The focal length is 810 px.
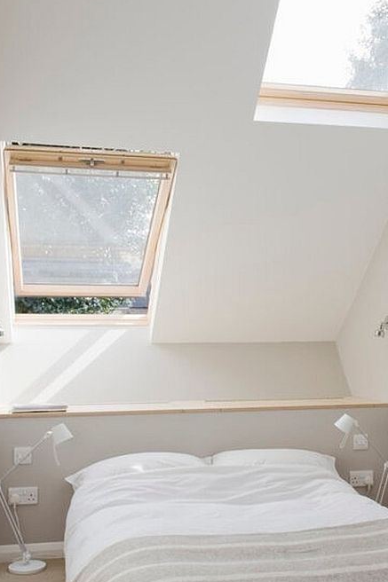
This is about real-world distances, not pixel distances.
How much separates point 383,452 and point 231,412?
2.81ft

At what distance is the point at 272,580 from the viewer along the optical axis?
238 cm

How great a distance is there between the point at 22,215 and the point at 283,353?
1.77m

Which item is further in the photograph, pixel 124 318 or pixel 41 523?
pixel 124 318

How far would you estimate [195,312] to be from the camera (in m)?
4.68

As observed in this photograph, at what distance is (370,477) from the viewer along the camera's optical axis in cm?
425

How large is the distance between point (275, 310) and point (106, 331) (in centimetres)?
100

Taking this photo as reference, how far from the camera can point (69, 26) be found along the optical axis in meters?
3.31

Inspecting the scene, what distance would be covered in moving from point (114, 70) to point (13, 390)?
1.92 meters

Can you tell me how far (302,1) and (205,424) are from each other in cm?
212

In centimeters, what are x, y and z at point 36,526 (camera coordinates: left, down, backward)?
(76, 114, -396)

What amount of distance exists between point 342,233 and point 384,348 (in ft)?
2.19

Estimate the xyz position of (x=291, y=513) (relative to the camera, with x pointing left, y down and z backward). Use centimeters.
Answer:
(-39, 89, -319)

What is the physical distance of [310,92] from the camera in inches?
152

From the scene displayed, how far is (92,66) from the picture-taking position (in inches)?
137

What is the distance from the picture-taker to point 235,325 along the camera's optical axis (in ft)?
15.9

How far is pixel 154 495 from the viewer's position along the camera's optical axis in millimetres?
3414

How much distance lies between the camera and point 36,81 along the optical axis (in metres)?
3.54

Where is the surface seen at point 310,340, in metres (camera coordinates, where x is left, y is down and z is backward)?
(-0.73, 0.31, -5.06)

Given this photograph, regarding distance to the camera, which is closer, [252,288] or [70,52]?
[70,52]

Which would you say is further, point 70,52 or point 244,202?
point 244,202
